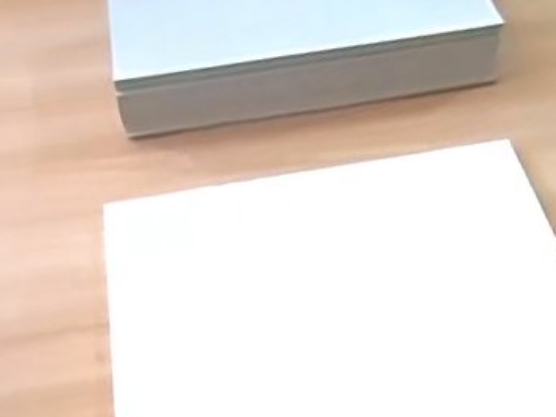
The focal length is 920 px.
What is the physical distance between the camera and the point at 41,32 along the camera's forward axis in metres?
0.70

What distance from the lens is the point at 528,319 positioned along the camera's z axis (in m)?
0.51

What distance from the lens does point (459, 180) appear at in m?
0.58

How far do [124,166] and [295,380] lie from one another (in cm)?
19.4

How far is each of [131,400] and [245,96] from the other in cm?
23.4

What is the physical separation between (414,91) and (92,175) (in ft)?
0.75

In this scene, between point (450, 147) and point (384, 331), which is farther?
point (450, 147)

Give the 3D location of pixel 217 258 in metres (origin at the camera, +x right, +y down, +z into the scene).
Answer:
(-0.036, 0.030, 0.558)

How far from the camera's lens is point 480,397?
49.2cm

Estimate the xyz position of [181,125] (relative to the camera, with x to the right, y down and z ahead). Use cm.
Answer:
(-6.5, -5.6, 62.6)

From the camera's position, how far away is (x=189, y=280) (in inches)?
21.41

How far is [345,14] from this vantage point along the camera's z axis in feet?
2.10

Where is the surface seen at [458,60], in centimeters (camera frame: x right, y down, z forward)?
(12.5, -10.3, 63.2)

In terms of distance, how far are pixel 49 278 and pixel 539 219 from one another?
296mm

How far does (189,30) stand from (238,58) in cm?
4.2

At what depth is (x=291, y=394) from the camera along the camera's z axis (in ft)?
1.65

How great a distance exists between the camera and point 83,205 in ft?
1.93

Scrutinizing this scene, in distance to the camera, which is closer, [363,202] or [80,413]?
[80,413]

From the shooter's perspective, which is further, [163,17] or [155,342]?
[163,17]

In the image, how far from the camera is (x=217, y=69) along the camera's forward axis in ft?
2.02

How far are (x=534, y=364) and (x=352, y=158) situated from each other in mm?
192
